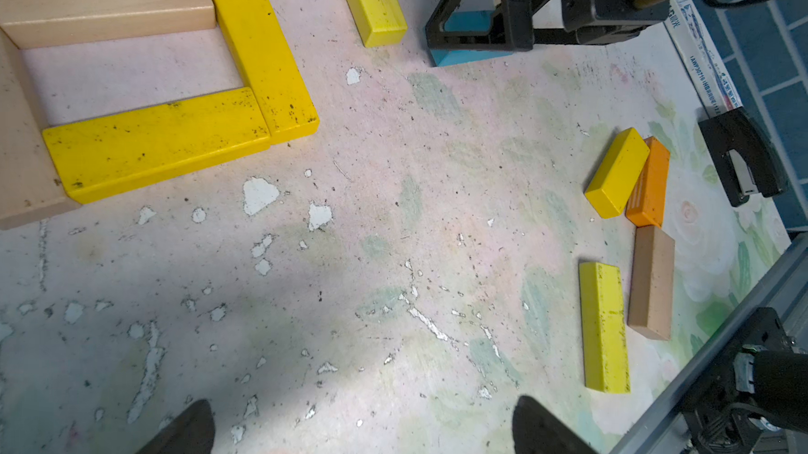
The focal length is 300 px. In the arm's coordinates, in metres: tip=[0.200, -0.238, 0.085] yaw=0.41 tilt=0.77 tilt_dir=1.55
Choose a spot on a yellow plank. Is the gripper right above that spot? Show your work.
Yellow plank: at (114, 154)
Going straight down, the gripper lands at: (310, 360)
Offset right in the image ≈ -0.093 m
Offset up in the image ≈ 0.089 m
Image right, in the arm's axes = (cos(yaw), sin(yaw)) = (cos(0.41), sin(0.41)) = (0.917, 0.399)
Image up, in the arm's axes = (-sin(yaw), cos(yaw)) = (-0.399, 0.917)
Move = offset right × image right + offset up × image up = -0.093 × (0.917, 0.399) + 0.089 × (-0.399, 0.917) = (-0.121, 0.045) m
Target = tip + move = (0.200, -0.238) + (-0.121, 0.045) = (0.079, -0.193) m
Length of the move = √((-0.121)² + 0.045²) = 0.129 m
Lined up (within 0.02 m)? 0.129 ≥ 0.02, so no
